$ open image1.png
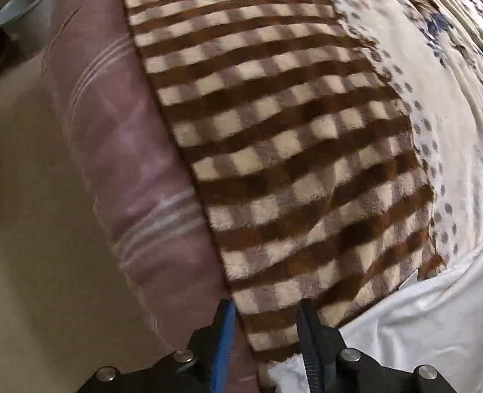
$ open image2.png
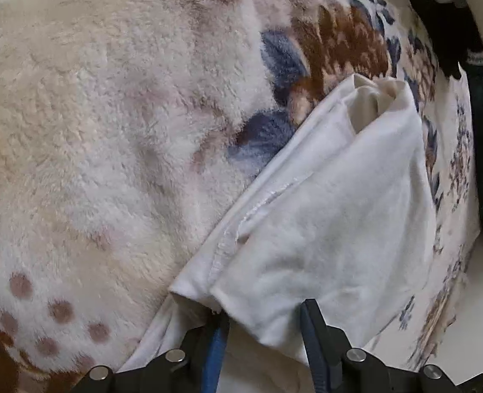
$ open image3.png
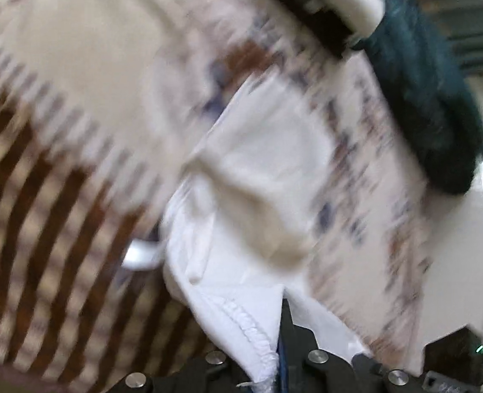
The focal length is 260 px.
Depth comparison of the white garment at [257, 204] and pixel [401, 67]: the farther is pixel [401, 67].
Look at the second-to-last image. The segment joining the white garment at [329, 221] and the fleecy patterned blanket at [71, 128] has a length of 125 millimeters.
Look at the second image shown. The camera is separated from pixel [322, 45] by 144 millimeters.
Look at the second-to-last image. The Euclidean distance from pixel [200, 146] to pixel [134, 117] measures 34 millimeters.
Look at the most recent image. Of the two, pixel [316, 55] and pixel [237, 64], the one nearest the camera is pixel [237, 64].
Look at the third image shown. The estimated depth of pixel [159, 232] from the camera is 232 millimeters.
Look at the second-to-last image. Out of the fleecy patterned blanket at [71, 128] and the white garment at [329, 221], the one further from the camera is the white garment.
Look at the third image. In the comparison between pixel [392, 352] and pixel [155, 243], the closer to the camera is pixel [155, 243].
